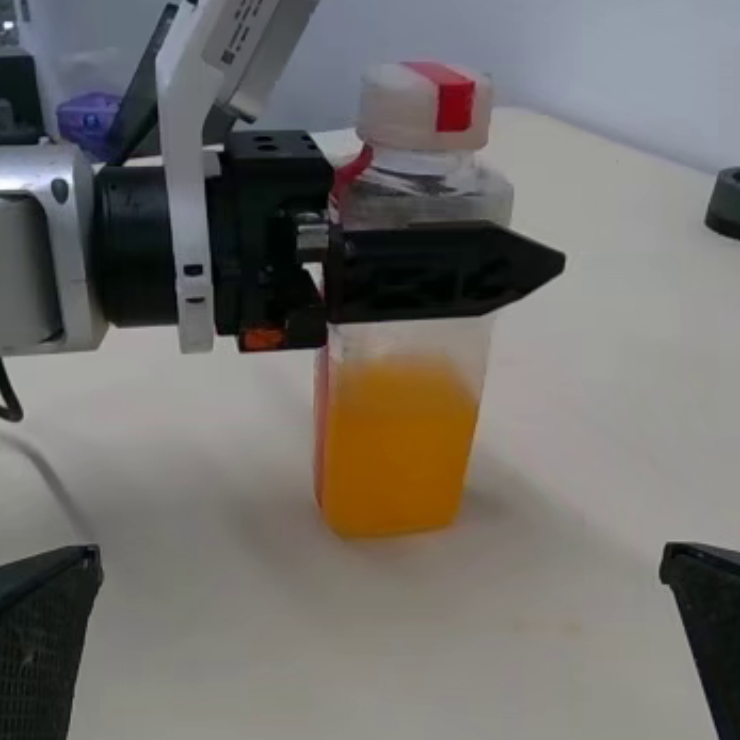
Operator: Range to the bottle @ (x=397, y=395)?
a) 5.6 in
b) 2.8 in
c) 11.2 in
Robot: c
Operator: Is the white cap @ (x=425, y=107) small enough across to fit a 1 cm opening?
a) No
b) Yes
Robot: a
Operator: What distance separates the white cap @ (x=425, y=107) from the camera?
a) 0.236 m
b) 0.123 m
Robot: a
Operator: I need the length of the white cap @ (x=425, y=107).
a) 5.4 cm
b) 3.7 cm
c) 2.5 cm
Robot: b
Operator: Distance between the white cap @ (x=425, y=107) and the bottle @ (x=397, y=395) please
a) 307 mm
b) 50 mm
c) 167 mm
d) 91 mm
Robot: d
